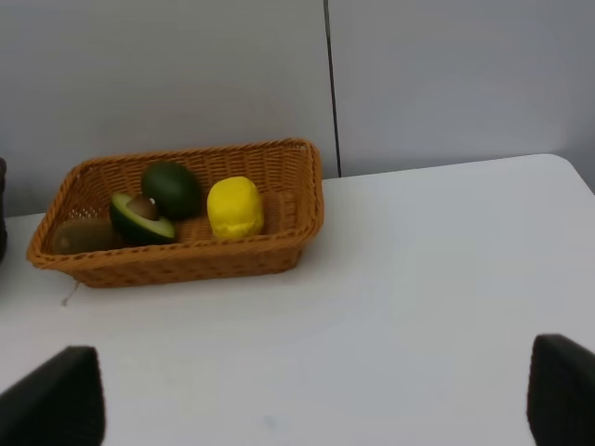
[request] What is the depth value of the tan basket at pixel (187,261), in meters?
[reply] 0.548 m.
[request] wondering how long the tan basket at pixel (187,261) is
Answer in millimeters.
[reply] 298 mm.
